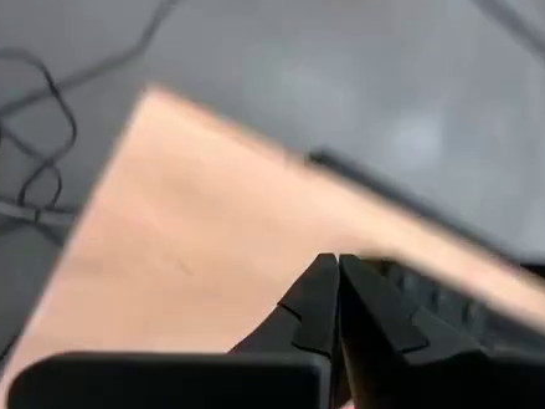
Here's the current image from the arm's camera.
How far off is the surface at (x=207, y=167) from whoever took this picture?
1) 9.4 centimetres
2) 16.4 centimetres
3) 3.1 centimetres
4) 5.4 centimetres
2) 16.4 centimetres
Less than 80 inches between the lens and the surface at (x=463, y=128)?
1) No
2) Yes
2) Yes
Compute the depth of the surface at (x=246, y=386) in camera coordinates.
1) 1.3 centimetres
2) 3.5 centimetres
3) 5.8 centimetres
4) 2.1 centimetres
2) 3.5 centimetres
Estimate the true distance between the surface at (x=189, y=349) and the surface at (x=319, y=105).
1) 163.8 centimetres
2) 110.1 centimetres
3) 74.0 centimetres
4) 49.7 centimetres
2) 110.1 centimetres
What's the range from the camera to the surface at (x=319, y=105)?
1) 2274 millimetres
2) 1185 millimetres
2) 1185 millimetres
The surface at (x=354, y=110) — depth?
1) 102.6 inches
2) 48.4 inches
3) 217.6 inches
2) 48.4 inches
